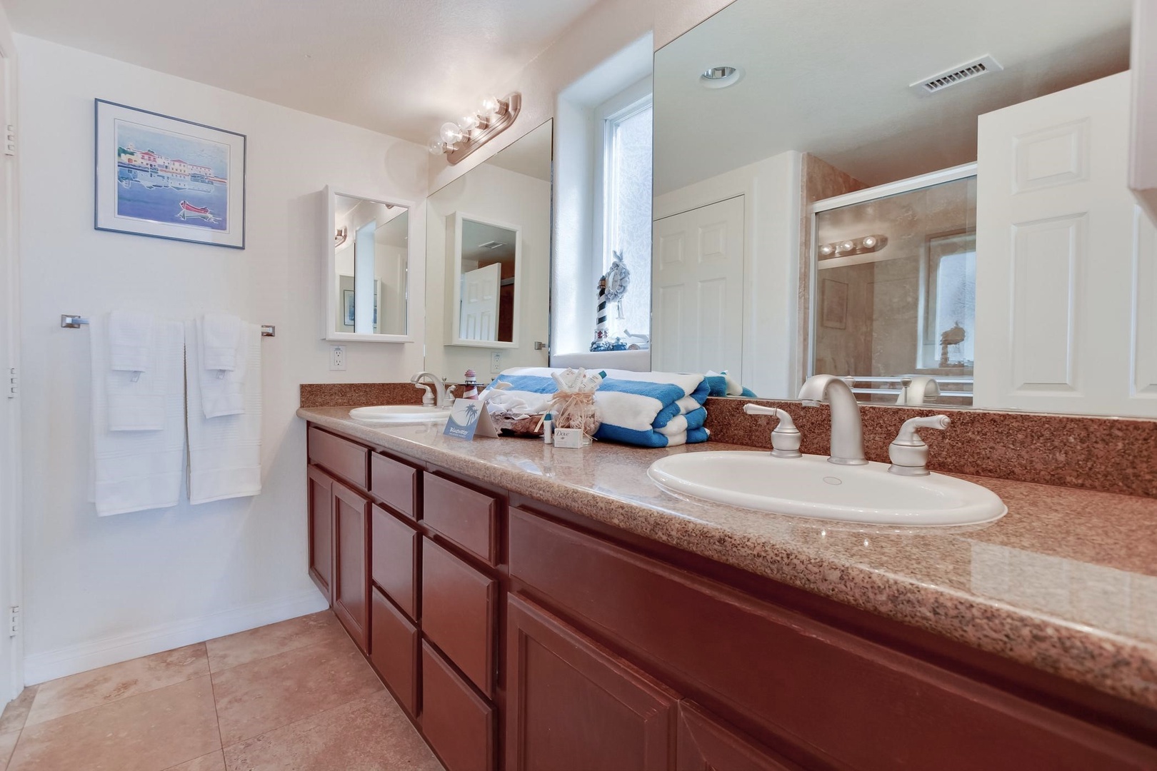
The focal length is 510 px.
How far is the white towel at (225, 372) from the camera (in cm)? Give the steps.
Edge pixels: (220, 315), (226, 416)
Actual size ≈ 38.3 cm
Apparent size = √((226 - 220)² + (416 - 315)²) = 101 px
Depth = focal length × actual size / apparent size = 510 × 38.3 / 101 = 193.4 cm
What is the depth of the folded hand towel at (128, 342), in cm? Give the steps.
Edge pixels: (130, 313), (130, 371)
Actual size ≈ 20.3 cm
Apparent size = 371 - 313 = 58 px
Depth = focal length × actual size / apparent size = 510 × 20.3 / 58 = 178.5 cm
